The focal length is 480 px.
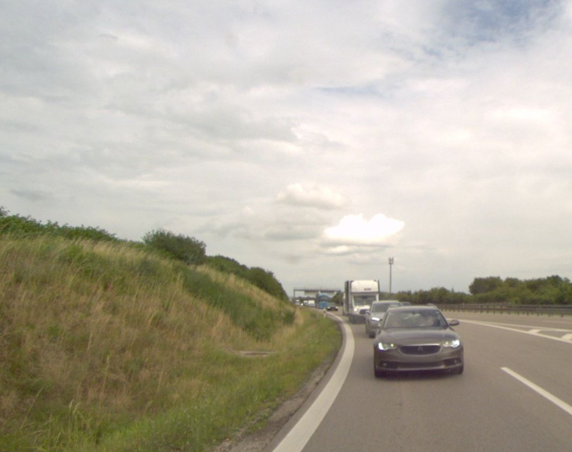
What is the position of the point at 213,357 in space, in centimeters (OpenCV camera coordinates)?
(-196, 389, 1479)

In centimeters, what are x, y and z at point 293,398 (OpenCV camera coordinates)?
(18, 317, 881)

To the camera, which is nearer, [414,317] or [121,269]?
[414,317]

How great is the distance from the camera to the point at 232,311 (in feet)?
79.3

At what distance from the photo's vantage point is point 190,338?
16555mm

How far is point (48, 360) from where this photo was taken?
10.3 m

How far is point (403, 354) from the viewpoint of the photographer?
8.73 meters

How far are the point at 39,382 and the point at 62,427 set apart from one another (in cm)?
133

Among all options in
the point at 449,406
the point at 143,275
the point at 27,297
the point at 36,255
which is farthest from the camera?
the point at 143,275

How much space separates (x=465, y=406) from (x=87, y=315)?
1024cm

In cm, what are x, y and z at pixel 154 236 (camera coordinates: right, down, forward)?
(-1504, 180, 6701)

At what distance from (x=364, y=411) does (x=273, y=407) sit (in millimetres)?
1787

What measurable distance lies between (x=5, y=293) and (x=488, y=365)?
1095cm

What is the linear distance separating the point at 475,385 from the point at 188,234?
62.8 m

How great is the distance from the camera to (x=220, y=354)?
15.1m

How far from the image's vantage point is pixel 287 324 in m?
34.2

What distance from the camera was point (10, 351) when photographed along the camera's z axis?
9917 millimetres

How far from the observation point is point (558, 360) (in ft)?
35.3

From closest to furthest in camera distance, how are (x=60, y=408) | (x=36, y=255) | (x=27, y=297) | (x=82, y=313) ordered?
(x=60, y=408) → (x=27, y=297) → (x=82, y=313) → (x=36, y=255)

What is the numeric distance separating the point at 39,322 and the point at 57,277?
3378mm

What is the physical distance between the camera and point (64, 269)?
653 inches

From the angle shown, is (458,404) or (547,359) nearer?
(458,404)
